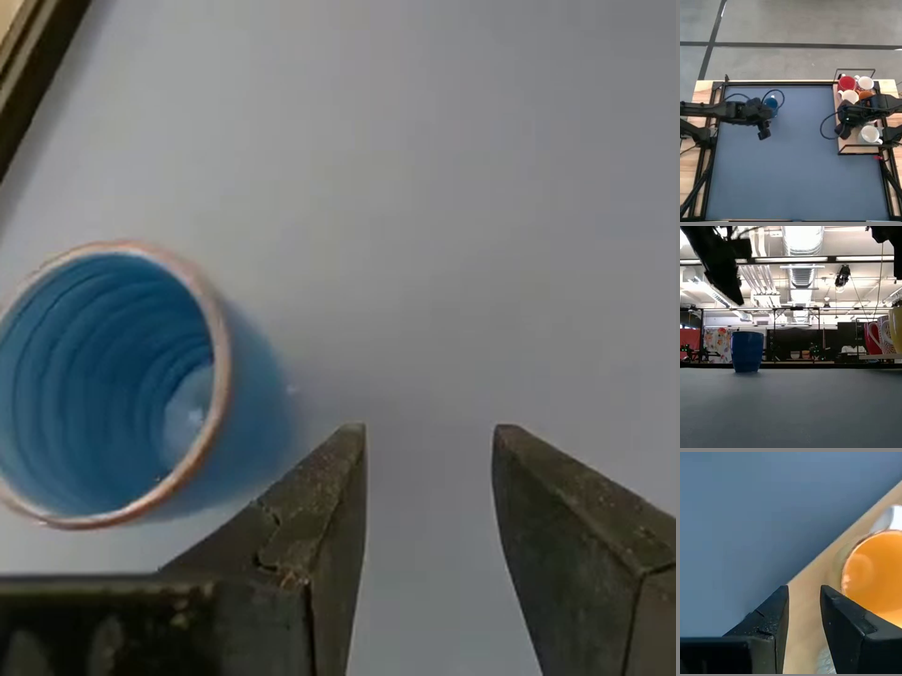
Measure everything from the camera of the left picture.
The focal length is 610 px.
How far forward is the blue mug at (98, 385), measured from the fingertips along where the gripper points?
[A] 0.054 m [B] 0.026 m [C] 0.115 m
C
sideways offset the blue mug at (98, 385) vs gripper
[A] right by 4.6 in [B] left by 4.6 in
B
